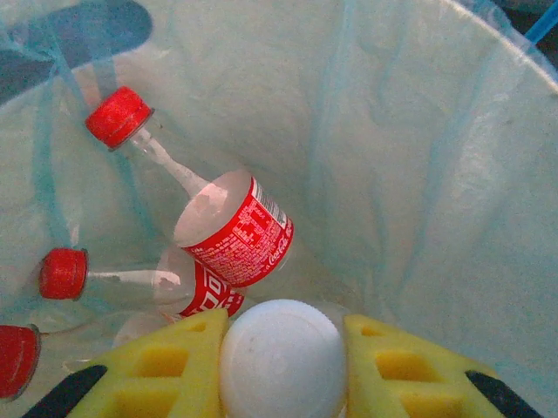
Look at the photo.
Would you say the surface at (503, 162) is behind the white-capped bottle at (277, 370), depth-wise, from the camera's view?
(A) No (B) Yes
B
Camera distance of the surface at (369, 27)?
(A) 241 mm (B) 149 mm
B
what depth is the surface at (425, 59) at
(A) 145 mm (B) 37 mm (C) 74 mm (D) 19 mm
A
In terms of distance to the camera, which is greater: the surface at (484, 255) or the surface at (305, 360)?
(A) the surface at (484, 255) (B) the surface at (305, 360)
A
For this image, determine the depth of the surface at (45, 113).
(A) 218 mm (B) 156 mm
B
